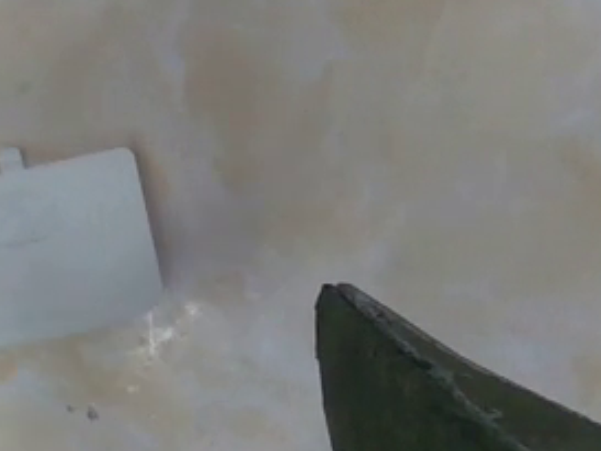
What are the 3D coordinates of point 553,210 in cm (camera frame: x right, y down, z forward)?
(5.1, -0.4, 21.4)

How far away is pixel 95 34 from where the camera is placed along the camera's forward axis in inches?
7.11

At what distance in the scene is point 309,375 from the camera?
21.0 centimetres

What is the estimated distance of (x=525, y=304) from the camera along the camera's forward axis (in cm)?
21.8

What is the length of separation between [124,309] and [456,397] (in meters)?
0.107

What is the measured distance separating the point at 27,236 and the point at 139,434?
0.050 m

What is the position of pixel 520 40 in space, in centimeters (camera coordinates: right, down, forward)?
(4.3, -3.8, 20.2)

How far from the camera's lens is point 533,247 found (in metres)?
0.215

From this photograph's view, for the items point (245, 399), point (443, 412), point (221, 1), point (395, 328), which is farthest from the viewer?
point (245, 399)

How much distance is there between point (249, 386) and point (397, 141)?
60 millimetres

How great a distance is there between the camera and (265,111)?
19.3cm

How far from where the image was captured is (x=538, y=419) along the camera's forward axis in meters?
0.101

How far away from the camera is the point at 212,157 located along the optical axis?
19.3 cm

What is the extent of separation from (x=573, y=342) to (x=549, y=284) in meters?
0.015

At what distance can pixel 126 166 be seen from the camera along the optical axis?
0.618 feet

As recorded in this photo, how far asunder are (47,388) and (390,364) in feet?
0.339

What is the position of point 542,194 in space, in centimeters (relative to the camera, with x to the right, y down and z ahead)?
(4.9, -0.7, 21.2)

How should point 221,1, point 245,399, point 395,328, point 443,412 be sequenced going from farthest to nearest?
1. point 245,399
2. point 221,1
3. point 395,328
4. point 443,412

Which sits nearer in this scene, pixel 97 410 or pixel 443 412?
pixel 443 412

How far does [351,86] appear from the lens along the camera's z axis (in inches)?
7.71

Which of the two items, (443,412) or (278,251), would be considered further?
(278,251)

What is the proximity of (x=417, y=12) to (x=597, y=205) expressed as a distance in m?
0.058
